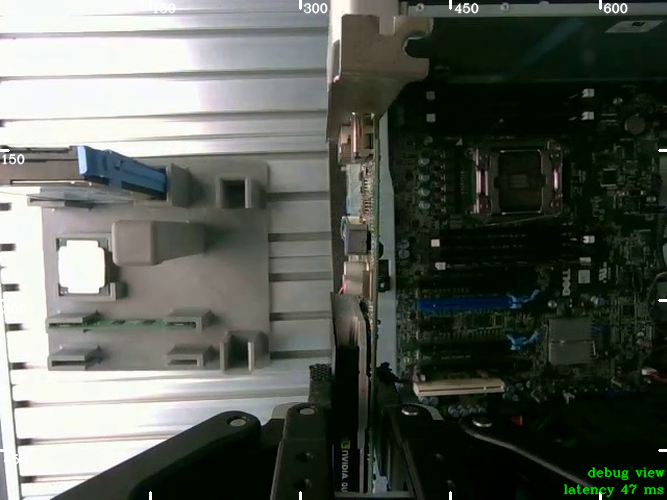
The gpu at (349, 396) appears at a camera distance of thirteen centimetres.
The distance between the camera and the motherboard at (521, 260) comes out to forty centimetres.
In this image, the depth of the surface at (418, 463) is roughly eight centimetres.
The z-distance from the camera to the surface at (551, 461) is eight centimetres.
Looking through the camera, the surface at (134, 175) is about thirty centimetres away.
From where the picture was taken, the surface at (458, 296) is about forty centimetres away.
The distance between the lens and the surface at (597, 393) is forty-one centimetres.
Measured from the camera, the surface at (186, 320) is thirty-eight centimetres away.
